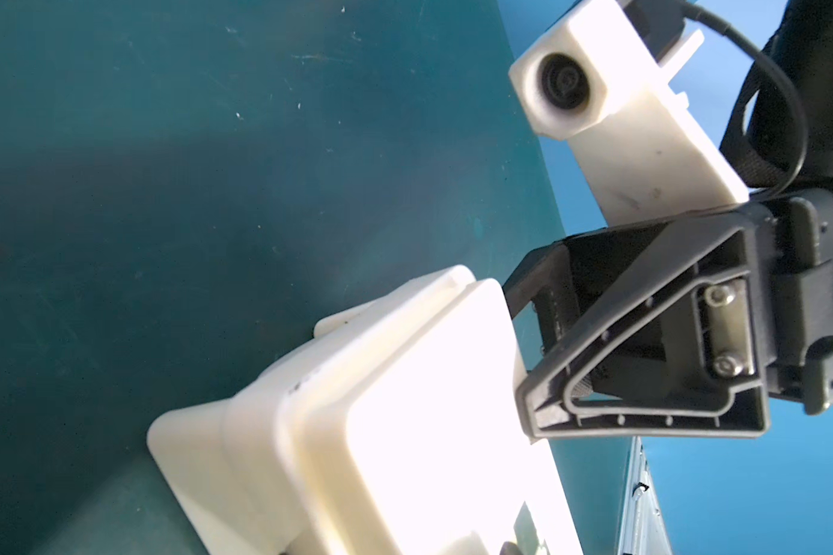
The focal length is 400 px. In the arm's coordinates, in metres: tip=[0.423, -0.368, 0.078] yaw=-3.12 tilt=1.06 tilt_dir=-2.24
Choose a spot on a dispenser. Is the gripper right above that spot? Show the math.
Dispenser: at (416, 435)
Where the gripper would land: (395, 551)
Gap right in the picture ≈ -0.009 m (measured parallel to the ground, though from here the point appears right of the landing spot)
Gap up in the picture ≈ 0.024 m
Picture right, in the arm's axes = (cos(yaw), sin(yaw)) = (cos(-3.12), sin(-3.12)) = (-1.000, -0.022)
Picture up, in the arm's axes = (-sin(yaw), cos(yaw)) = (0.022, -1.000)
Move = gap right · picture right + gap up · picture up = -0.009 · (-1.000, -0.022) + 0.024 · (0.022, -1.000) = (0.010, -0.024) m
Goal = tip + move = (0.423, -0.368) + (0.010, -0.024) = (0.433, -0.392) m
Length of the move = √(0.010² + (-0.024)²) = 0.026 m
Lined up (within 0.02 m)? 0.026 ≥ 0.02, so no
